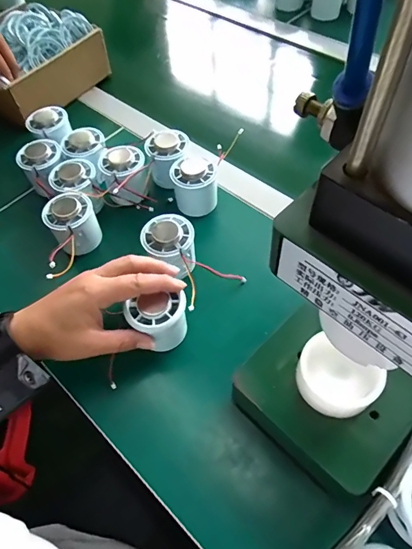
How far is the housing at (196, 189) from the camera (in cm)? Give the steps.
Edges: (193, 154), (193, 217)
Real size ≈ 7.5 cm
Size in pixels = 217 − 154 = 63 px
Focal length ≈ 400 px
Distance from the camera = focal length × real size ÷ size in pixels = 400 × 7.5 ÷ 63 = 47.6 cm
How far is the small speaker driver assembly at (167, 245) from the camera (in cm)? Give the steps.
Edges: (177, 214), (178, 276)
Real size ≈ 6.7 cm
Size in pixels = √((178 − 177)² + (276 − 214)²) = 62 px
Distance from the camera = focal length × real size ÷ size in pixels = 400 × 6.7 ÷ 62 = 43.2 cm
